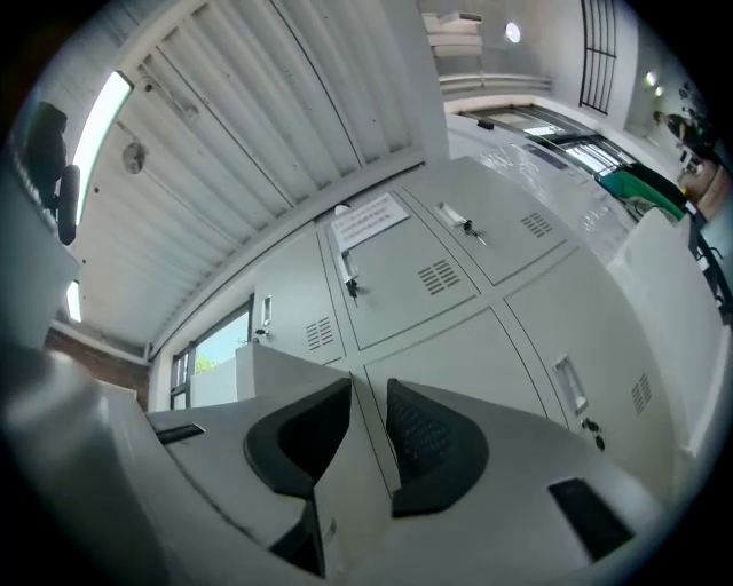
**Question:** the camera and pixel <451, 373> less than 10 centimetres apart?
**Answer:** no

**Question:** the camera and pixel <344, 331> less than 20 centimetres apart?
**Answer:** no

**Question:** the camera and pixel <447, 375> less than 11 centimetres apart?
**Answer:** no

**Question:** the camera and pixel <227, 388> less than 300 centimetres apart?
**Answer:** yes

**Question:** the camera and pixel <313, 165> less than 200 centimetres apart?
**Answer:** yes

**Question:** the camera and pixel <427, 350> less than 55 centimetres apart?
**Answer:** yes

